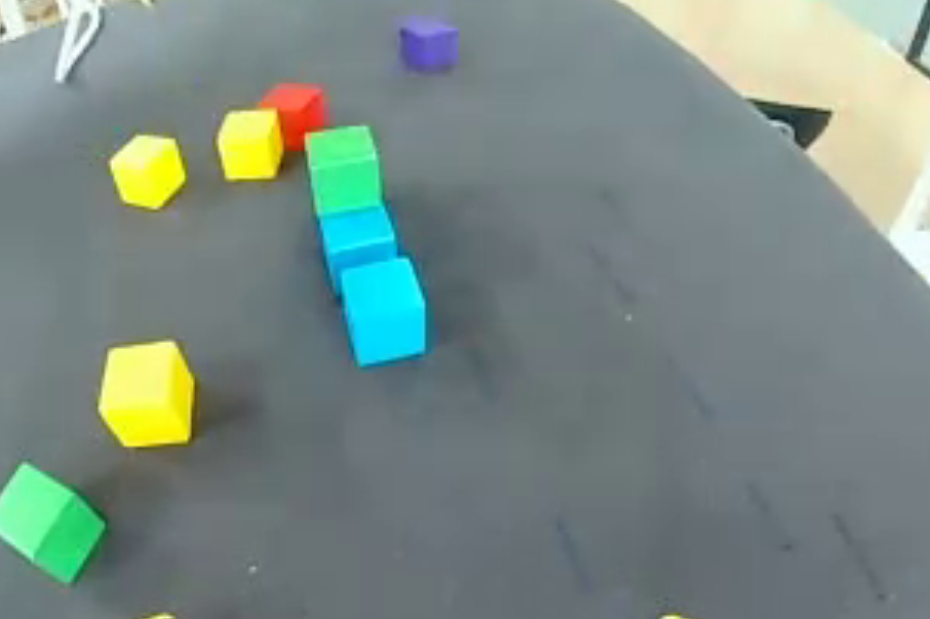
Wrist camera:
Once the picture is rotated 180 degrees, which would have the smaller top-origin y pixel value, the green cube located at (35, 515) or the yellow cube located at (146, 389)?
the green cube
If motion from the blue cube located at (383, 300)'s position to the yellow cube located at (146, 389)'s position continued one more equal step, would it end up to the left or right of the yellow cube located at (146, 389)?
left
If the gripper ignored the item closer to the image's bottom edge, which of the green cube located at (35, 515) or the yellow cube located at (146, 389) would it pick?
the yellow cube
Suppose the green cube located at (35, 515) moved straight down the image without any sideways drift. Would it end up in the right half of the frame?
no
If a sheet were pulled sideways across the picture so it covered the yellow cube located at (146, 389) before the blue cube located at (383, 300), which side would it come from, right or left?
left
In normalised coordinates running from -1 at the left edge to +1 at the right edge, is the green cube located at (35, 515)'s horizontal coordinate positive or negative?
negative
